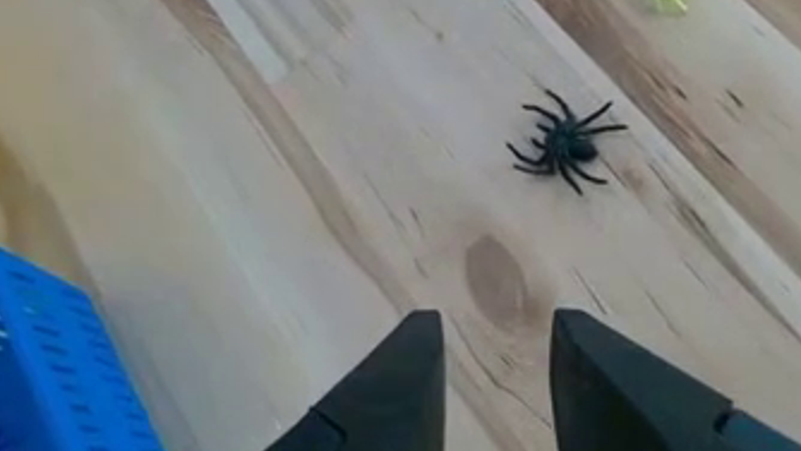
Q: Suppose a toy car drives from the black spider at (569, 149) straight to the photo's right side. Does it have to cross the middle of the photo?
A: No.
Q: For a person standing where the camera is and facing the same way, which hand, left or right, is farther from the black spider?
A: Left.
